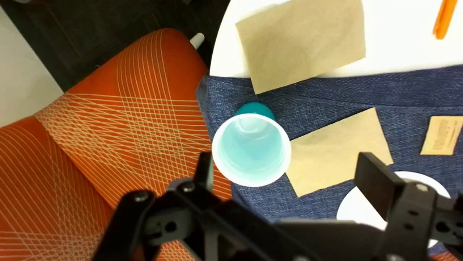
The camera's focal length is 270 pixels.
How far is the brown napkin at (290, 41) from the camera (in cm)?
36.1
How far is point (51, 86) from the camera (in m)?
1.138
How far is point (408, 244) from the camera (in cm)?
7.5
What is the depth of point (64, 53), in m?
1.196
